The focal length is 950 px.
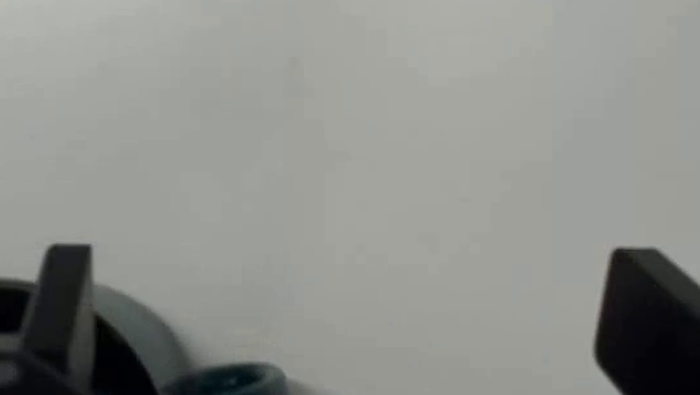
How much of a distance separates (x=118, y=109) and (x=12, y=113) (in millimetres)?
41

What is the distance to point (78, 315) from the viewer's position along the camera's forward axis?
0.426ft

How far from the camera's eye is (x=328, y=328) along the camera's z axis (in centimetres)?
34.9

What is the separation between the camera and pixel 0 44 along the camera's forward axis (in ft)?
1.12

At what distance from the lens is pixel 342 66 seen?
350mm

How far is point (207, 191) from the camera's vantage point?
347 mm

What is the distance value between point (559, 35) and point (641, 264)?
0.21 metres

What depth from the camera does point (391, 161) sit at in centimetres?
35.1

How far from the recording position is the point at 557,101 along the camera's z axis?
354mm

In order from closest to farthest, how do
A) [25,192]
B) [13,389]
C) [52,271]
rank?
[13,389] → [52,271] → [25,192]

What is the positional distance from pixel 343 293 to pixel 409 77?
0.267 feet

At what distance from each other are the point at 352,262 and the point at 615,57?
0.12m

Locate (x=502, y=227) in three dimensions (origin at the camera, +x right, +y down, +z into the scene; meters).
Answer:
(0.052, 0.010, 0.352)

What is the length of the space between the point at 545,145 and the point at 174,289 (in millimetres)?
142

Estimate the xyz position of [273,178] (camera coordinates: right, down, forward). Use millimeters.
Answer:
(-28, -7, 348)

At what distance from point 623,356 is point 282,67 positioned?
0.686ft

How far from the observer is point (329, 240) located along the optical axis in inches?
13.75

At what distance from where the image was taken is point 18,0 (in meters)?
0.34

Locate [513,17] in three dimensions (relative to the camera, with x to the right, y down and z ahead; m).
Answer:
(0.056, -0.064, 0.354)

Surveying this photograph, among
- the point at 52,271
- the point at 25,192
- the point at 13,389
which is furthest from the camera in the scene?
the point at 25,192

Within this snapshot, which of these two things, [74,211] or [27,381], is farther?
[74,211]

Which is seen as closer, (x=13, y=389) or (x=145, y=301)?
(x=13, y=389)

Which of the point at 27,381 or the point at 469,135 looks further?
the point at 469,135
